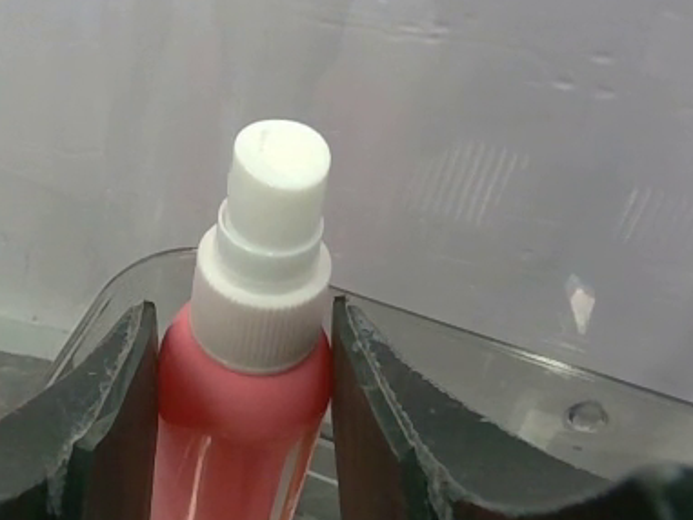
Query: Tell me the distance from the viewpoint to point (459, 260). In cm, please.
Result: 33.3 centimetres.
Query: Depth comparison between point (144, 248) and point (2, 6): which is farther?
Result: Point (144, 248) is more distant.
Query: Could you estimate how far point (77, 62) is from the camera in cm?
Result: 28.9 centimetres, roughly.
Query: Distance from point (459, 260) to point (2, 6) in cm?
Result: ~20.5 centimetres
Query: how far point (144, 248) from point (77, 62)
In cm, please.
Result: Best guess: 9.3 centimetres.
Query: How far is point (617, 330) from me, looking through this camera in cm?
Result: Roughly 34.8 centimetres.
